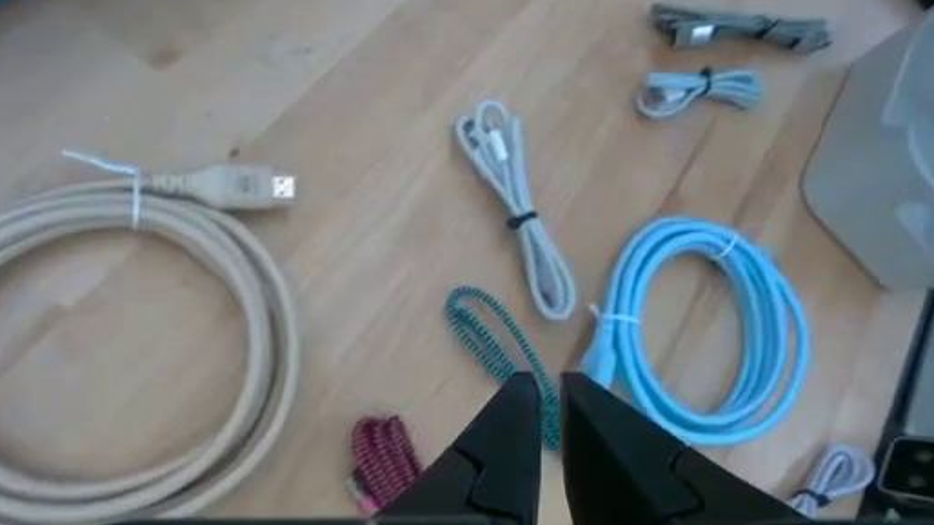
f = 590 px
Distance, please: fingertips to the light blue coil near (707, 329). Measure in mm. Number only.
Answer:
278
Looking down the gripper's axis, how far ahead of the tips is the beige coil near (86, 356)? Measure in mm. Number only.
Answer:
107
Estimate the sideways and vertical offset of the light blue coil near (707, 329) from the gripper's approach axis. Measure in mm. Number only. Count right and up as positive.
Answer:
121, -91
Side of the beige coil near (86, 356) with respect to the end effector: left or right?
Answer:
left
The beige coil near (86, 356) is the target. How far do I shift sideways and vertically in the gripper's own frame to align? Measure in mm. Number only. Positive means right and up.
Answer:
-168, -47
